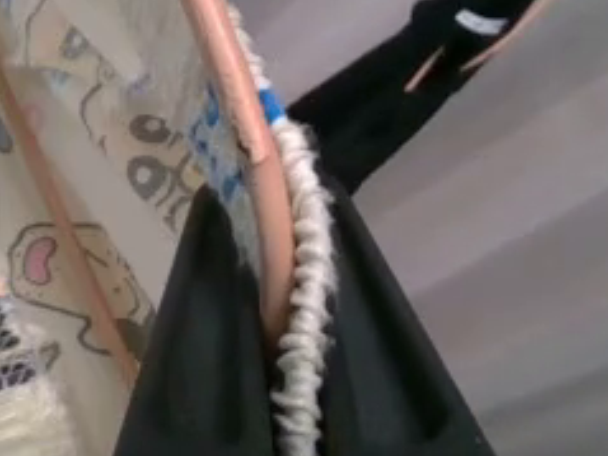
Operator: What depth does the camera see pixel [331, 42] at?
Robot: 4.5 feet.
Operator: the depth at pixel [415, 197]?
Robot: 4.5 feet.
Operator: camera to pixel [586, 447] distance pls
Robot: 4.1 feet.
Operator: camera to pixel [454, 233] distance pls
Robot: 4.4 feet.
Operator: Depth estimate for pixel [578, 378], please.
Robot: 4.1 feet.
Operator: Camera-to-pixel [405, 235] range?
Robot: 4.6 feet.
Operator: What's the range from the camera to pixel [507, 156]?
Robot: 4.2 feet.
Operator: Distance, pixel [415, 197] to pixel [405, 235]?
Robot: 0.2 feet.
